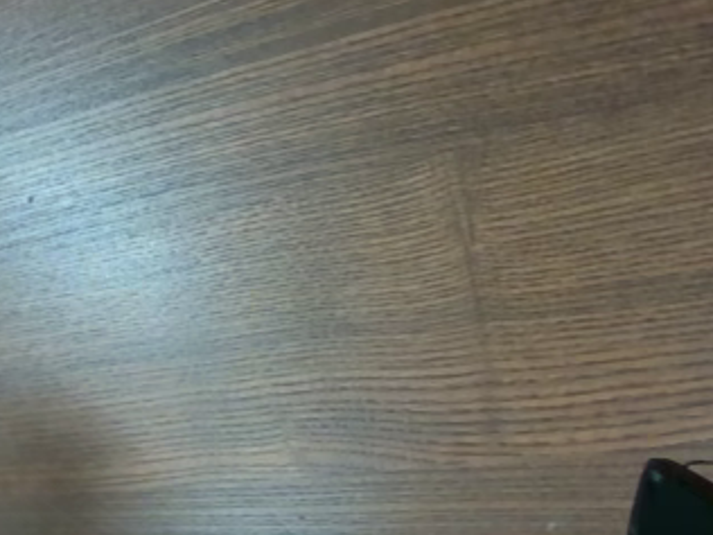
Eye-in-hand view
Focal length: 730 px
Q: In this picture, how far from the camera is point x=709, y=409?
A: 23.0 centimetres.
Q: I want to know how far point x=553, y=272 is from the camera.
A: 23.6 centimetres.
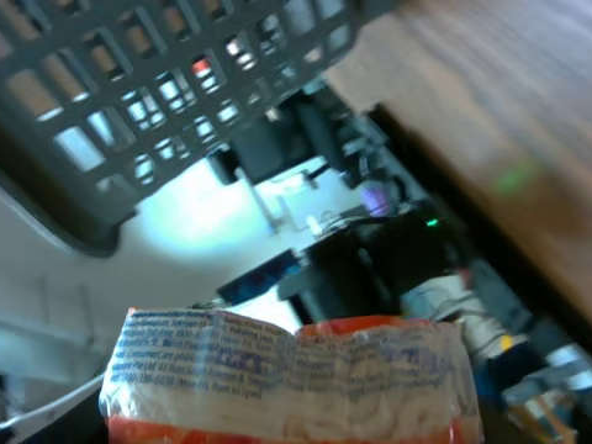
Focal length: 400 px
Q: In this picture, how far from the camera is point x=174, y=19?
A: 22.4 centimetres.
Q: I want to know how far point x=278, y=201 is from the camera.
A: 379.9 centimetres.
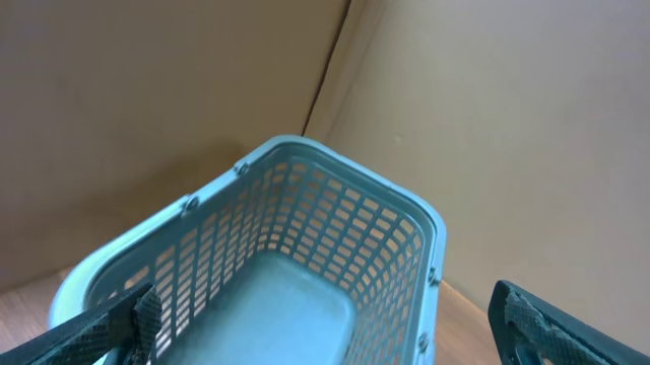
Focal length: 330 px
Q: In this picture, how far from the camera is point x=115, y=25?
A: 38.6 centimetres.
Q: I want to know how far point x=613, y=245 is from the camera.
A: 62.5 centimetres.
